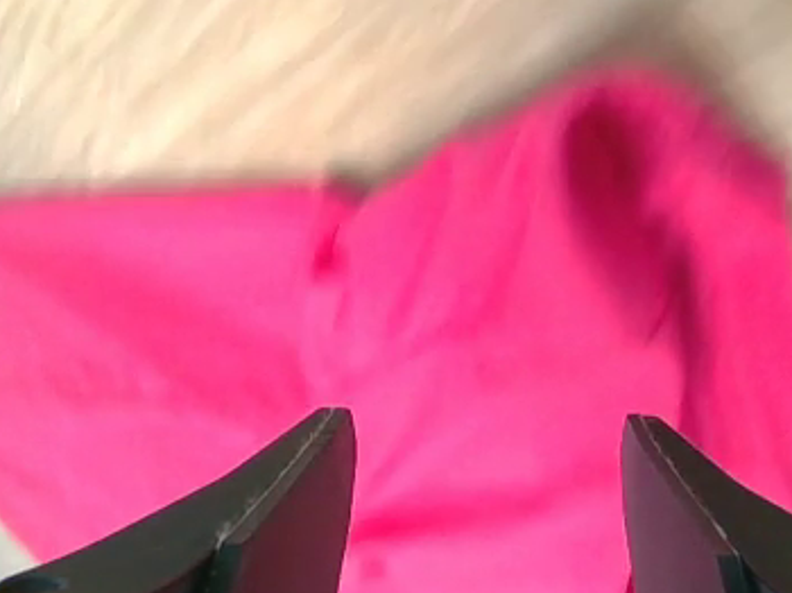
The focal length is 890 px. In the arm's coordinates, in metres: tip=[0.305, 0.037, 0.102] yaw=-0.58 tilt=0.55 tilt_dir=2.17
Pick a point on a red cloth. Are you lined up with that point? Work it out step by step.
Red cloth: pixel (589, 265)
Where the gripper would land: (668, 199)
Error right in the picture ~ -0.015 m
Error up in the picture ~ -0.021 m
Picture right, in the arm's axes = (cos(yaw), sin(yaw)) = (cos(-0.58), sin(-0.58)) = (0.836, -0.548)
Picture up, in the arm's axes = (-sin(yaw), cos(yaw)) = (0.548, 0.836)
Move = error right * picture right + error up * picture up = -0.015 * (0.836, -0.548) + (-0.021) * (0.548, 0.836) = (-0.024, -0.009) m
New position = tip + move = (0.305, 0.037) + (-0.024, -0.009) = (0.281, 0.028) m
Distance to move = sqrt((-0.024)**2 + (-0.009)**2) = 0.026 m
Lined up (within 0.02 m)? 0.026 >= 0.02, so no
